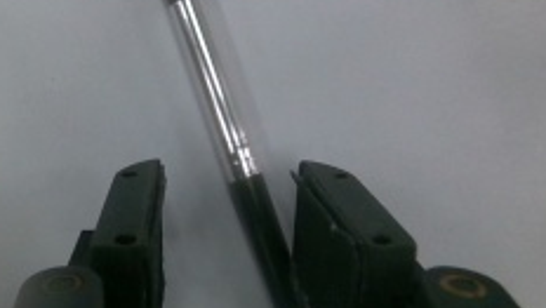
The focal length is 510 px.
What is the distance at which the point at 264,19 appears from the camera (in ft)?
0.383

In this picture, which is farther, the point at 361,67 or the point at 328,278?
the point at 361,67

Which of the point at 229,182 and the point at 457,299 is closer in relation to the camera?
the point at 457,299

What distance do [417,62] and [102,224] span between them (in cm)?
8.1

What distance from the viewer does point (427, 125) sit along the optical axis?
122mm

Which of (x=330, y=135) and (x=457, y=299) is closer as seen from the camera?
(x=457, y=299)

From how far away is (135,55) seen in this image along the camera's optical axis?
113mm

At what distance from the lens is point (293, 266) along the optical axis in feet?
0.375

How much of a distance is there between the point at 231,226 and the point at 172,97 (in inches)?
1.27

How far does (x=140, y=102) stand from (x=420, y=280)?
70 mm

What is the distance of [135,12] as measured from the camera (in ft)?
0.369

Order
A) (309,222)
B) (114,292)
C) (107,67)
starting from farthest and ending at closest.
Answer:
1. (107,67)
2. (309,222)
3. (114,292)

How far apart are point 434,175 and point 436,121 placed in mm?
12

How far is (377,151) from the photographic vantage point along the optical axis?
0.121 metres

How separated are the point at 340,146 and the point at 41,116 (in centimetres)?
6.8

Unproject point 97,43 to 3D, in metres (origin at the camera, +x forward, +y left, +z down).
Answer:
(0.111, 0.040, -0.025)

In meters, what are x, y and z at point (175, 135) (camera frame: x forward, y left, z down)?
(0.114, 0.022, -0.004)

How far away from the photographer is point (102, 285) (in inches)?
2.53

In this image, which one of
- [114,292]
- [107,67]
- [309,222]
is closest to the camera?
[114,292]

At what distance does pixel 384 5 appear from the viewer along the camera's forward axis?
0.120 m

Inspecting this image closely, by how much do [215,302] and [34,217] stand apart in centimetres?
4.6

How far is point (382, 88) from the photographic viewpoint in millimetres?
121

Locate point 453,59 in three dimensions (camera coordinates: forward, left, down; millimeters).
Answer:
(123, -39, -21)
